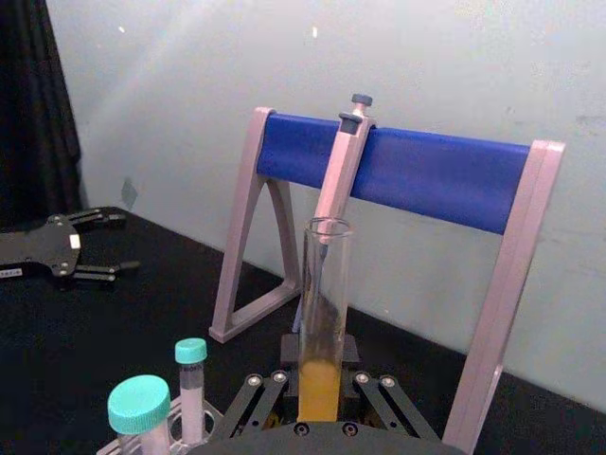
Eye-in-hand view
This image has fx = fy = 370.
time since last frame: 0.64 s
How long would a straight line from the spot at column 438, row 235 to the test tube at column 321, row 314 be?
About 358 mm.
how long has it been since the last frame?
0.64 s
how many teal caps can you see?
two
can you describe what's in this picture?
a gripper holds a clear tube of orange liquid in front of a pipette on a stand, with capped tubes in a rack and another robot gripper off to the left on a black table.
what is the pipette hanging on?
it's hanging on the stand with the blue crossbar.
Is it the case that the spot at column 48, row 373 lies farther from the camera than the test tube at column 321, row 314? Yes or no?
Yes.
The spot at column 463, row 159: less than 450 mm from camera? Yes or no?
Yes.
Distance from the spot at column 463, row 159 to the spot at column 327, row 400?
About 230 mm.
